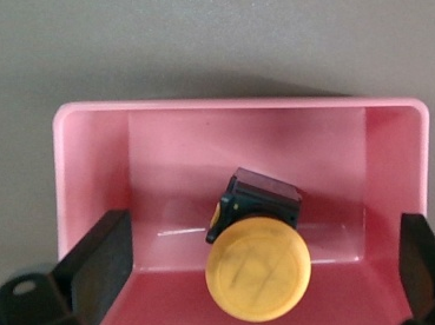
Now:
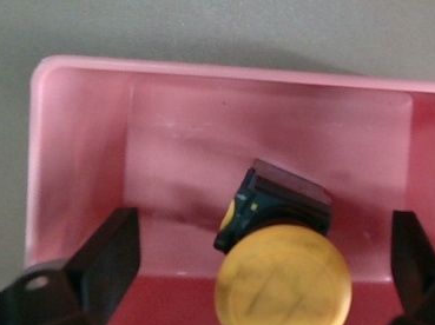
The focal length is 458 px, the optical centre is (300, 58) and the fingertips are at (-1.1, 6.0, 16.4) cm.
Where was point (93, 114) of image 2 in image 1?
[102, 142]
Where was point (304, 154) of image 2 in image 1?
[278, 161]
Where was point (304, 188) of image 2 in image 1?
[278, 189]
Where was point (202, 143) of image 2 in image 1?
[192, 157]
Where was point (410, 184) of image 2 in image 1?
[367, 178]
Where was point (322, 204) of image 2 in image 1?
[293, 200]
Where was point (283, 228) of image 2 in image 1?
[255, 220]
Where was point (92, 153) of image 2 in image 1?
[103, 172]
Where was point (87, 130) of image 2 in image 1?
[99, 154]
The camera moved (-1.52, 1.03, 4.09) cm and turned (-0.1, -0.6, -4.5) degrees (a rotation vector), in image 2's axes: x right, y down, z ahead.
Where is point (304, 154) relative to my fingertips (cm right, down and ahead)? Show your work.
Same point in image 1: (278, 161)
Lens distortion: small
With the camera's turn undone = (278, 161) rotated by (0.1, 0.6, 4.5) degrees = (275, 158)
Parallax in x = 275 − 304 = -29 px
Pixels from centre = 275 − 300 = -25 px
Depth = (focal length × move right − pixels from centre × move ahead) / parallax = (458 × (-1.52) − (-25) × 4.09) / (-29) = (-696.16 − (-102.25)) / (-29) = -593.91 / (-29) = 20.5 cm
Right of the camera = (x − centre x) × depth / focal length = (304 − 300) × 20.5 / 458 = 0.2 cm
Down from the camera = (y − centre y) × depth / focal length = (154 − 58) × 20.5 / 458 = 4.3 cm
Offset = (right, down, depth) − fingertips = (0.2, 4.3, 20.5) − (-1.1, 6.0, 16.4) = (1.3, -1.7, 4.1) cm
Would the fingertips close on that exact spot? no
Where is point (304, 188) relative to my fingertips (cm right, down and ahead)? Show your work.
Same point in image 1: (278, 189)
Lens distortion: small
With the camera's turn undone = (278, 189) rotated by (0.1, 0.6, 4.5) degrees = (273, 186)
Parallax in x = 273 − 304 = -31 px
Pixels from centre = 273 − 300 = -27 px
Depth = (focal length × move right − pixels from centre × move ahead) / parallax = (458 × (-1.52) − (-27) × 4.09) / (-31) = (-696.16 − (-110.43)) / (-31) = -585.73 / (-31) = 18.9 cm
Right of the camera = (x − centre x) × depth / focal length = (304 − 300) × 18.9 / 458 = 0.2 cm
Down from the camera = (y − centre y) × depth / focal length = (188 − 58) × 18.9 / 458 = 5.4 cm
Offset = (right, down, depth) − fingertips = (0.2, 5.4, 18.9) − (-1.1, 6.0, 16.4) = (1.3, -0.6, 2.5) cm
Would the fingertips close on that exact spot? no
